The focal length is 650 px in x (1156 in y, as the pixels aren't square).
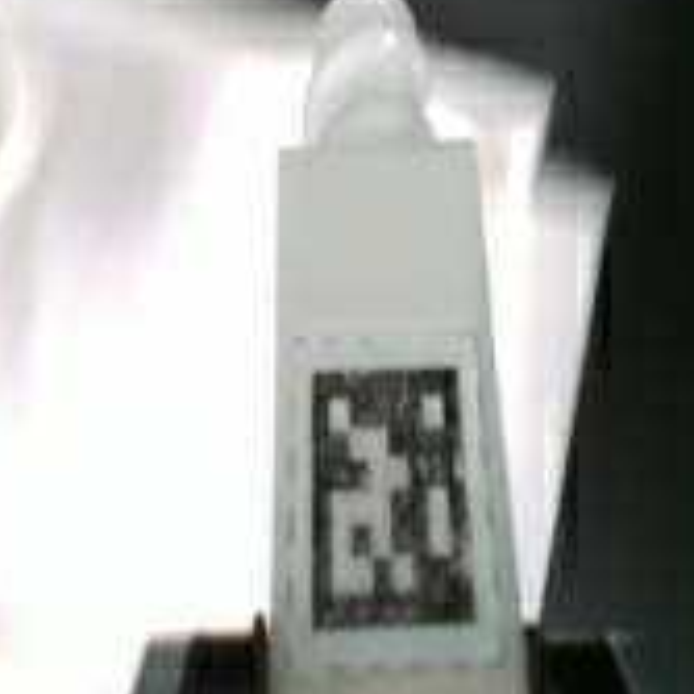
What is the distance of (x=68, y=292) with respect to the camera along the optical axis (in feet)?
0.62

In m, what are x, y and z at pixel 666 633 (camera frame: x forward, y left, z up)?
(0.243, -0.118, -0.059)

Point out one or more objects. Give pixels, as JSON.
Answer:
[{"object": "leg", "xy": [392, 371]}]

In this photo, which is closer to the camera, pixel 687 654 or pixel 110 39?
pixel 110 39

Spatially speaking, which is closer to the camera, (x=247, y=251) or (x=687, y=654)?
(x=247, y=251)

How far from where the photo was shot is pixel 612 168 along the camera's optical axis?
0.20 m

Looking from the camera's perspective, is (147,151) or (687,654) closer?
(147,151)

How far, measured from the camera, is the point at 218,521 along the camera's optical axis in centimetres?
21.1

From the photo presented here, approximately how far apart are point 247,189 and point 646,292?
5.11 inches

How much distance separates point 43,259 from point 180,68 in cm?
5.0

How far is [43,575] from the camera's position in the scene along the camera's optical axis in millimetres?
206

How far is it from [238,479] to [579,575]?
12.1 cm

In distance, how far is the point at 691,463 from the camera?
0.23m

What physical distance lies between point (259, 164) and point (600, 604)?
150 mm

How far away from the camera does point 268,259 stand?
0.20 metres

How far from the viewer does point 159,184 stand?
0.614 ft

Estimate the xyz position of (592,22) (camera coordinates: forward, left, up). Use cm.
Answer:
(19.5, -7.3, 5.4)

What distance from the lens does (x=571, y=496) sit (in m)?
0.23
